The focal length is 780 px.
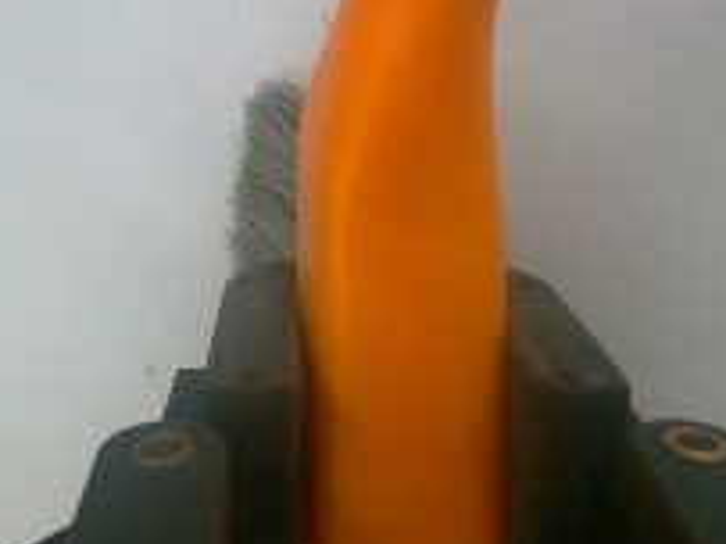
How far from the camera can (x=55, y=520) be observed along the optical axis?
160 mm

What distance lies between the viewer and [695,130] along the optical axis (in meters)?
0.12

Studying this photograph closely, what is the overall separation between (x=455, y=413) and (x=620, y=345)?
5.3cm

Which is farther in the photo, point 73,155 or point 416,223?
point 73,155

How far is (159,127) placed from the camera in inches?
6.23

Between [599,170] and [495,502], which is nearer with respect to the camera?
[495,502]

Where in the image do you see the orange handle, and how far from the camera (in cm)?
(409, 266), 7.4 cm

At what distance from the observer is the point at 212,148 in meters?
0.15

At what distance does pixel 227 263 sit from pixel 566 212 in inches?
2.49

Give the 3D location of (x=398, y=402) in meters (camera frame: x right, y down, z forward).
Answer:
(0.003, 0.013, 0.076)

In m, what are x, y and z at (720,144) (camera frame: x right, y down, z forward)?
(0.053, -0.019, 0.119)

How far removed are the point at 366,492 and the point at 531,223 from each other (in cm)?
6.5

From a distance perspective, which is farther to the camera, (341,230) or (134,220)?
(134,220)

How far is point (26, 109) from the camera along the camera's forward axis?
0.17 meters

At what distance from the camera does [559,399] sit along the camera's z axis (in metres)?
0.07

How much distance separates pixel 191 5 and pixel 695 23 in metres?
0.09

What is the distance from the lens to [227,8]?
0.506 ft

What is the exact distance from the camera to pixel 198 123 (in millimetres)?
155
